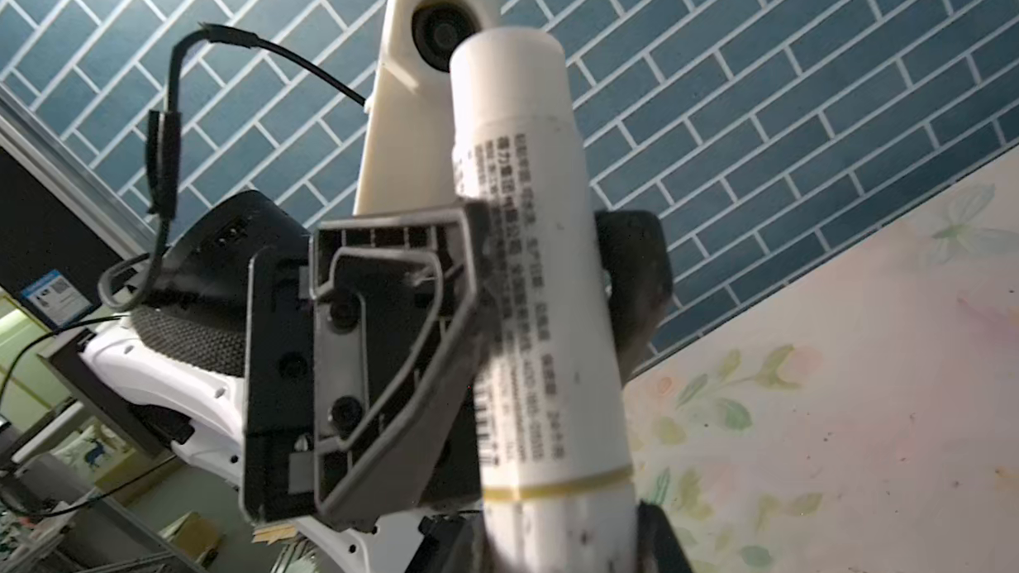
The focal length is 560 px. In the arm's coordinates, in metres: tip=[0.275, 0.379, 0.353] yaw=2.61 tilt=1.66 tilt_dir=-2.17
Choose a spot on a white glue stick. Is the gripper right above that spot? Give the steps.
White glue stick: pixel (526, 256)
Spot straight below the gripper: (553, 537)
Gap right in the image ≈ 0.022 m, ignoring height (the point only appears left of the landing spot because of the viewpoint)
Gap up in the image ≈ 0.013 m
Image right, in the arm's axes = (cos(yaw), sin(yaw)) = (cos(2.61), sin(2.61)) = (-0.862, 0.507)
Image up, in the arm's axes = (-sin(yaw), cos(yaw)) = (-0.507, -0.862)
Move = gap right × image right + gap up × image up = 0.022 × (-0.862, 0.507) + 0.013 × (-0.507, -0.862) = (-0.026, 0.000) m
New position = tip + move = (0.275, 0.379) + (-0.026, 0.000) = (0.249, 0.379) m
Distance to move = √((-0.026)² + 0.000²) = 0.026 m
Lined up (within 0.02 m)? 0.026 ≥ 0.02, so no
